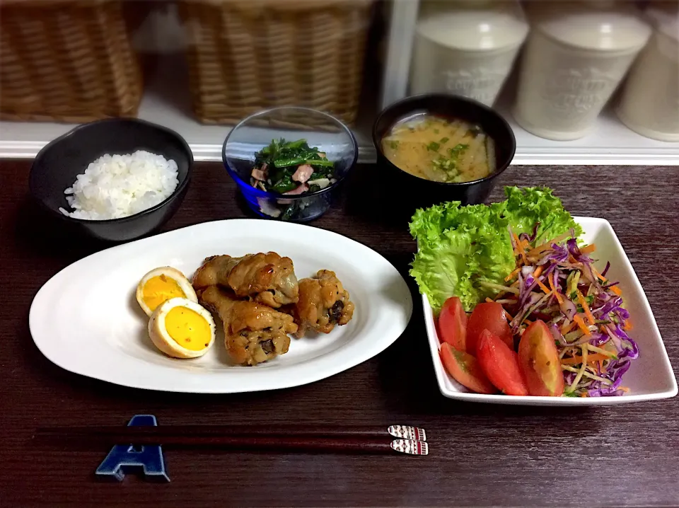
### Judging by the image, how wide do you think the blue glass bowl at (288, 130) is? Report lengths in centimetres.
10.3

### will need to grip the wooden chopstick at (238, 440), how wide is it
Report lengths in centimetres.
0.9

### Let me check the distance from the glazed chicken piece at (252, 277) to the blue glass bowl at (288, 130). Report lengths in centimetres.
15.9

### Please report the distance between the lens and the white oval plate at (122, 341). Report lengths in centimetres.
47.6

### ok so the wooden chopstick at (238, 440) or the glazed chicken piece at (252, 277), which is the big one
wooden chopstick

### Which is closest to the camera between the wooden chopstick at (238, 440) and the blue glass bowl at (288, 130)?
wooden chopstick

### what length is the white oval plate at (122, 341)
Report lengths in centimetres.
25.2

